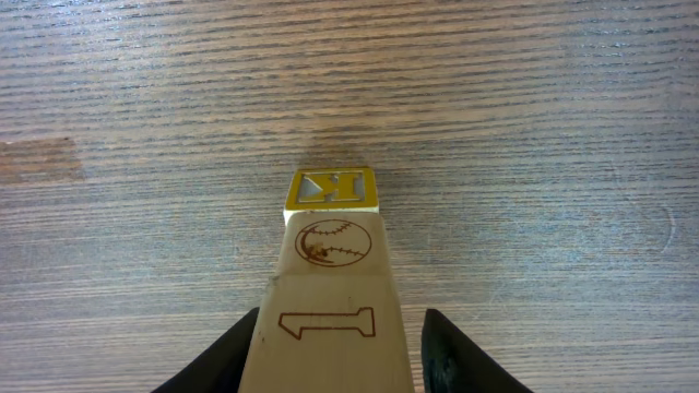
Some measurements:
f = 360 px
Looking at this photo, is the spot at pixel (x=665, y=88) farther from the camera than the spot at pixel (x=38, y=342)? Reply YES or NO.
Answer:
NO
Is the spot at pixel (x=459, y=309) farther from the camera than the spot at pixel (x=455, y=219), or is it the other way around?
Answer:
The spot at pixel (x=459, y=309)
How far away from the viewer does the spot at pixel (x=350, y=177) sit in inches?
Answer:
5.0 inches
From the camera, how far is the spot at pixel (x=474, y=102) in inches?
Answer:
4.9 inches
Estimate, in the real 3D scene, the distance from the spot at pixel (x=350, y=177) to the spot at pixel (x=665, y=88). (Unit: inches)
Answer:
4.5 inches
